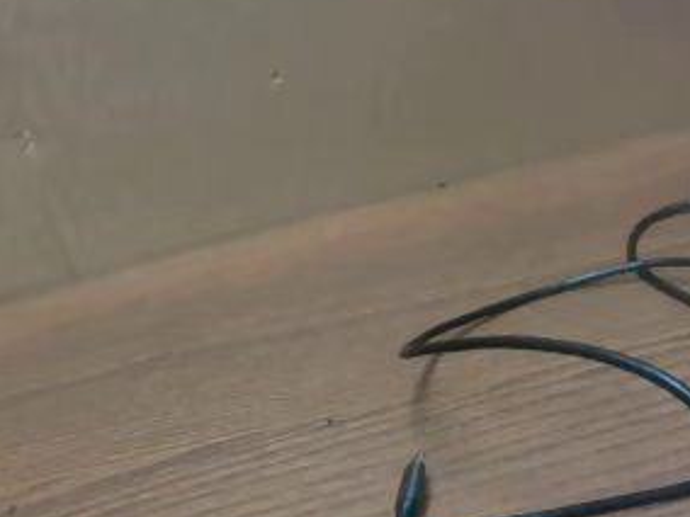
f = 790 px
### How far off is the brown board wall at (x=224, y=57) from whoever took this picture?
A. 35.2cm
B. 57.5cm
B

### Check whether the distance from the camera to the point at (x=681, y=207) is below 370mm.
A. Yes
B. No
B

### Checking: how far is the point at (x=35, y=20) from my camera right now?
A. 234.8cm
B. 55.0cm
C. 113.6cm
B

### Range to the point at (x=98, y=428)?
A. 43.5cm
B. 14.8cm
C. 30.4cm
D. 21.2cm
A

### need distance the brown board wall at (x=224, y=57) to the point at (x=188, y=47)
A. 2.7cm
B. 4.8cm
A

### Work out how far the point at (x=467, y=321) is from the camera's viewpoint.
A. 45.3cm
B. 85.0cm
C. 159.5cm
A

